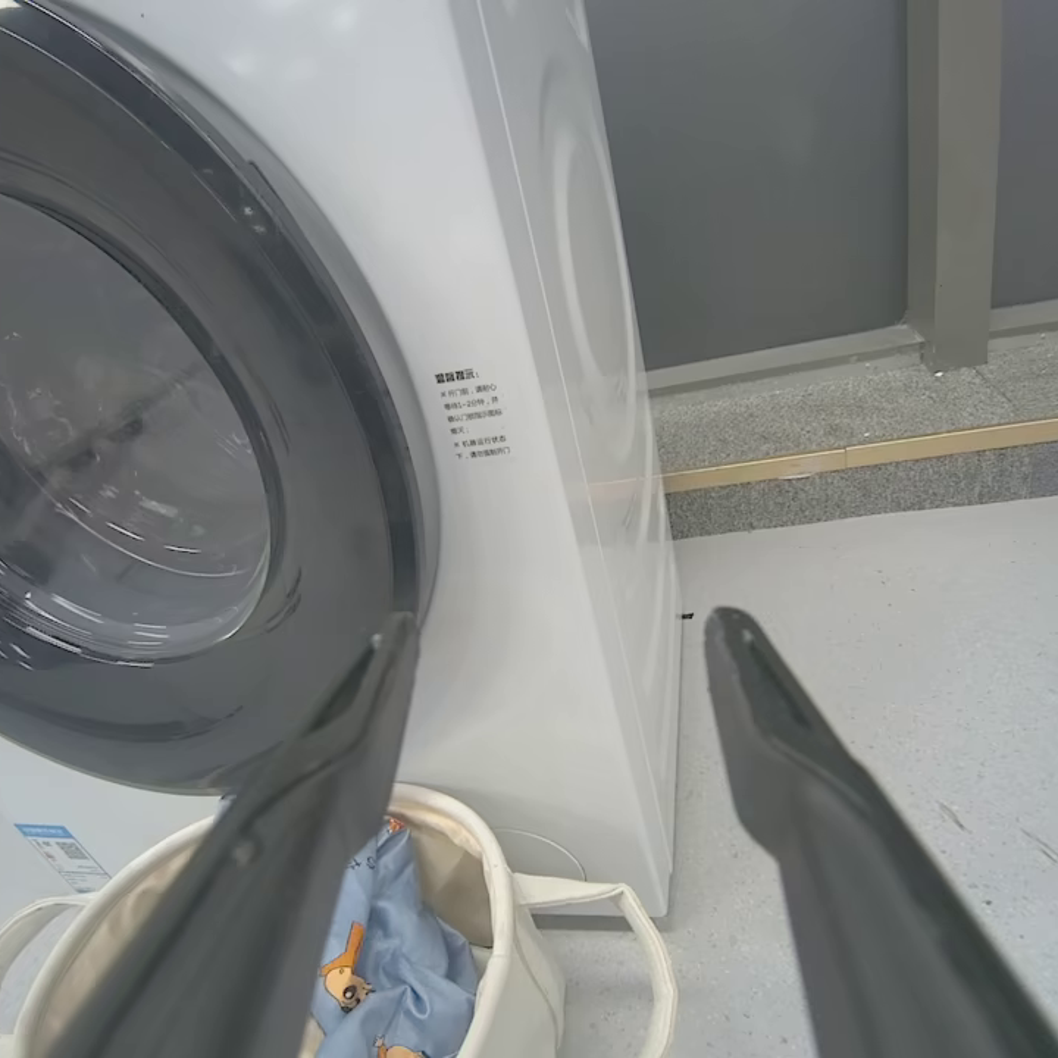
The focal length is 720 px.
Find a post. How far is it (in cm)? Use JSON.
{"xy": [948, 175], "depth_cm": 110.4}
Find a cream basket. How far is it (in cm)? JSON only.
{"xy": [507, 942], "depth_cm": 41.4}
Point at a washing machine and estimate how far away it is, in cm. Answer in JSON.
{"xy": [567, 485], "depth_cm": 41.7}
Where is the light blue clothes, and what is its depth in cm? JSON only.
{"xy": [375, 957], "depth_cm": 45.7}
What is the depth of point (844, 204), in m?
1.28
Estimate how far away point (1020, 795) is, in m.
0.69
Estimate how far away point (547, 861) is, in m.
0.60
